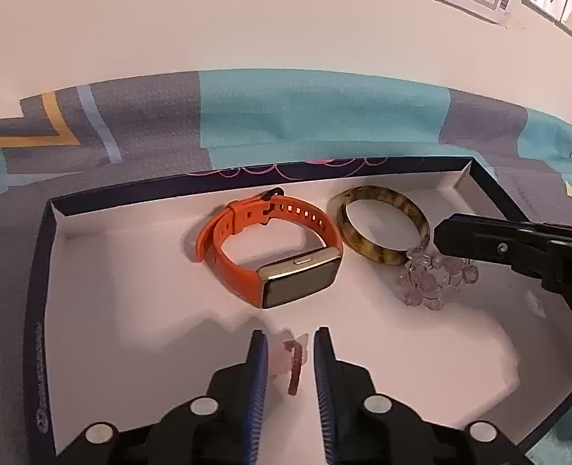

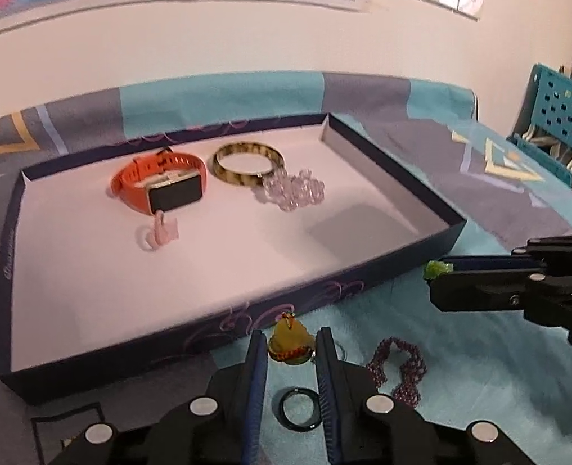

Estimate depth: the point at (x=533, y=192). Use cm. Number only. 36.2
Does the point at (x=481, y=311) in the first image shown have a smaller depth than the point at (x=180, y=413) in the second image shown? No
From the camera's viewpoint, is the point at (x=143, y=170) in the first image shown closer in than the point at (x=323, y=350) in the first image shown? No
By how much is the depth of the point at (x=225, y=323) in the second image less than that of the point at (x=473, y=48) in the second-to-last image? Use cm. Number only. 14.6
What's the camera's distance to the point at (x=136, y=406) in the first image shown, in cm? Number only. 12.0
